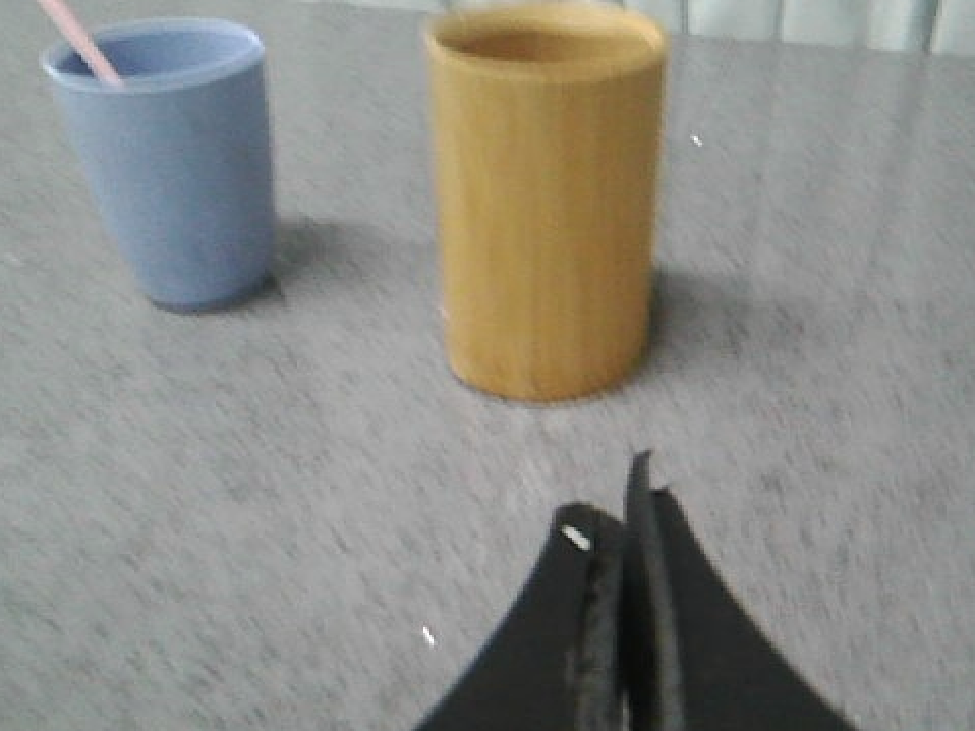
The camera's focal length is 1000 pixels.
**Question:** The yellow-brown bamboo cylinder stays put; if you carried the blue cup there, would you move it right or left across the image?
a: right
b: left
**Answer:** a

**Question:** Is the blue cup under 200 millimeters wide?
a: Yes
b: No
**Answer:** a

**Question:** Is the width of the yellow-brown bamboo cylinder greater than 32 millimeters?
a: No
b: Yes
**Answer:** b

